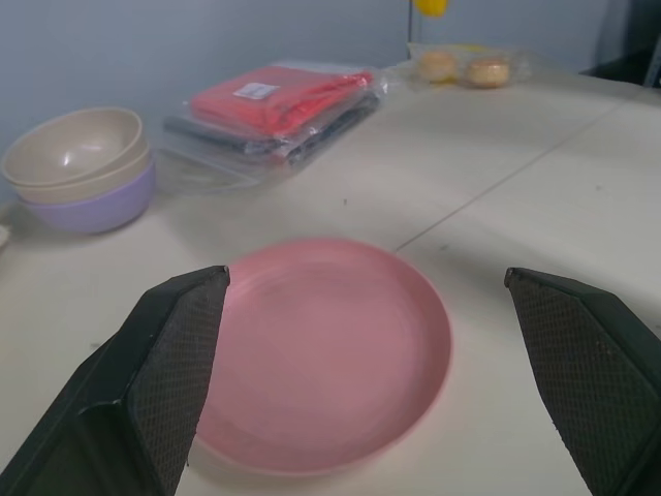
Check: the flat packets at column 274, row 103 nearer than 97 cm to camera? Yes or no? If something is missing from the image, reply "skip".
=> yes
